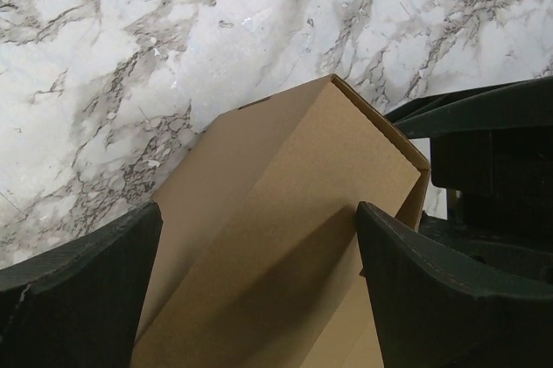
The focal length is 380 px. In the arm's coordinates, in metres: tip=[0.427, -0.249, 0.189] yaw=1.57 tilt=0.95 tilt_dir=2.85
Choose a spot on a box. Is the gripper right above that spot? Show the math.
Box: pixel (301, 154)
Spot straight below the gripper: (257, 210)
Error right in the image ≈ 0.013 m
Error up in the image ≈ 0.022 m
Image right, in the arm's axes = (cos(yaw), sin(yaw)) = (cos(1.57), sin(1.57)) = (0.001, 1.000)
Image up, in the arm's axes = (-sin(yaw), cos(yaw)) = (-1.000, 0.001)
Move = error right × image right + error up × image up = 0.013 × (0.001, 1.000) + 0.022 × (-1.000, 0.001) = (-0.022, 0.013) m
Target = tip + move = (0.427, -0.249) + (-0.022, 0.013) = (0.405, -0.236) m
Length of the move = √((-0.022)² + 0.013²) = 0.026 m
Lined up (within 0.02 m)? 0.026 ≥ 0.02, so no
